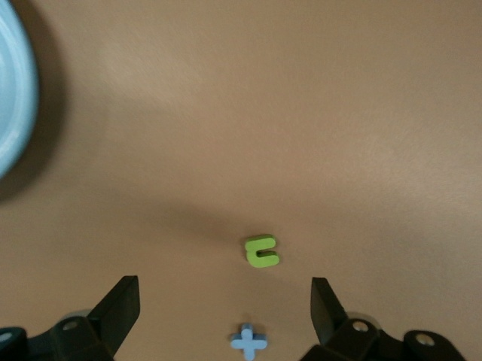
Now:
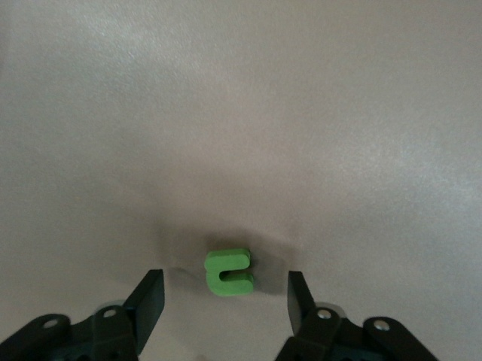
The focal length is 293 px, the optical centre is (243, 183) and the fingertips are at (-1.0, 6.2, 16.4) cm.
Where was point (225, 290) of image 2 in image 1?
[259, 263]
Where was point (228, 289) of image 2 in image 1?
[261, 262]
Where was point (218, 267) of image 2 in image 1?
[254, 247]
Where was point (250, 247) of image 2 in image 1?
[274, 232]
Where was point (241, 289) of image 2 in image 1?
[270, 262]
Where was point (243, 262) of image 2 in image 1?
[271, 243]
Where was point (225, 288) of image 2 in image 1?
[259, 261]
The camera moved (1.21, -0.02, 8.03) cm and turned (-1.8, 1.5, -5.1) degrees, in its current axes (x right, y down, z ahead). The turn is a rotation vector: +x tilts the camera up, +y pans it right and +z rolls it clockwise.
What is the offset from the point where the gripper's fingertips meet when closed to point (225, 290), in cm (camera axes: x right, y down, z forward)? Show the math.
Match in image 1: (259, 263)
Lens distortion: small
Without the rotation = (259, 263) rotated by (1.8, -1.5, 5.1) degrees = (245, 254)
Disparity in y = 254 − 290 = -36 px
Pixels from centre = 254 − 183 = 71 px
Depth = (focal length × move down − pixels from centre × move ahead) ÷ disparity = (293 × (-0.02) − 71 × 8.03) ÷ (-36) = (-5.86 − 570.13) ÷ (-36) = -575.99 ÷ (-36) = 16.0 cm
Right of the camera = (x − centre x) × depth ÷ focal length = (225 − 243) × 16.0 ÷ 293 = -1.0 cm
Down from the camera = (y − centre y) × depth ÷ focal length = (290 − 183) × 16.0 ÷ 293 = 5.8 cm
From the fingertips = (right, down, depth) − fingertips = (-1.0, 5.8, 16.0) − (-1.0, 6.2, 16.4) = (0.0, -0.4, -0.4) cm
Would the fingertips close on that exact spot? yes
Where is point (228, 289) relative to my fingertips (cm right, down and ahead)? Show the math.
Match in image 1: (261, 262)
Lens distortion: small
Without the rotation = (261, 262) rotated by (1.8, -1.5, 5.1) degrees = (247, 253)
Disparity in y = 253 − 289 = -36 px
Pixels from centre = 253 − 183 = 70 px
Depth = (focal length × move down − pixels from centre × move ahead) ÷ disparity = (293 × (-0.02) − 70 × 8.03) ÷ (-36) = (-5.86 − 562.1) ÷ (-36) = -567.96 ÷ (-36) = 15.8 cm
Right of the camera = (x − centre x) × depth ÷ focal length = (228 − 243) × 15.8 ÷ 293 = -0.8 cm
Down from the camera = (y − centre y) × depth ÷ focal length = (289 − 183) × 15.8 ÷ 293 = 5.7 cm
From the fingertips = (right, down, depth) − fingertips = (-0.8, 5.7, 15.8) − (-1.0, 6.2, 16.4) = (0.2, -0.5, -0.6) cm
Would the fingertips close on that exact spot? yes
